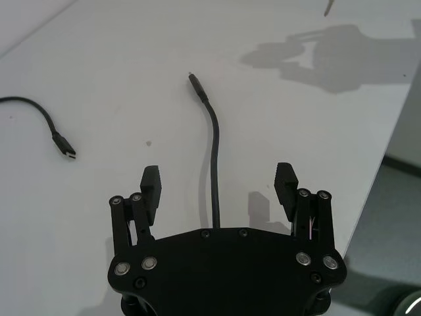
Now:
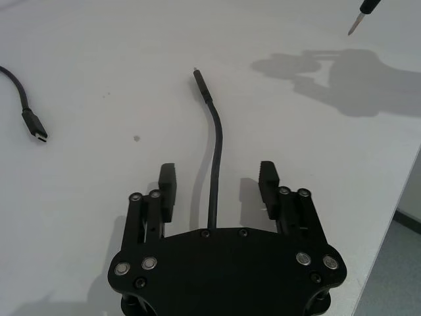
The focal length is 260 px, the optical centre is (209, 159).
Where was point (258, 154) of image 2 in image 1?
[254, 141]
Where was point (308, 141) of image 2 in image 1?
[298, 122]
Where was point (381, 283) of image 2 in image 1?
[408, 240]
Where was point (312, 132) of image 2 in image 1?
[301, 114]
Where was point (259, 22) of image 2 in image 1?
[244, 14]
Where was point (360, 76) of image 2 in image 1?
[343, 52]
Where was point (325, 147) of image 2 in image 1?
[314, 125]
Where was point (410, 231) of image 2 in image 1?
out of view
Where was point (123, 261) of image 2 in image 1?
on the gripper
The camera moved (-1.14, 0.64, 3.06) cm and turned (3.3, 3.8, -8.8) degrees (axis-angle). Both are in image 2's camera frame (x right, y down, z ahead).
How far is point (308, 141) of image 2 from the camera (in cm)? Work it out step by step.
Same point in image 1: (298, 122)
Lens distortion: small
Without the rotation = (298, 122) rotated by (-3.3, -3.8, 8.8) degrees = (282, 150)
Disparity in x = 282 - 308 = -26 px
Pixels from centre = 282 - 209 = 73 px
Depth = (focal length · move right - pixels from centre · move ahead) / disparity = (260 · (-1.14) - 73 · 3.06) / (-26) = (-296.4 - 223.38) / (-26) = -519.78 / (-26) = 20.0 cm
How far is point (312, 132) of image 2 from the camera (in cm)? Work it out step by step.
Same point in image 1: (301, 114)
Lens distortion: small
Without the rotation = (301, 114) rotated by (-3.3, -3.8, 8.8) degrees = (286, 143)
Disparity in x = 286 - 312 = -26 px
Pixels from centre = 286 - 209 = 77 px
Depth = (focal length · move right - pixels from centre · move ahead) / disparity = (260 · (-1.14) - 77 · 3.06) / (-26) = (-296.4 - 235.62) / (-26) = -532.02 / (-26) = 20.5 cm
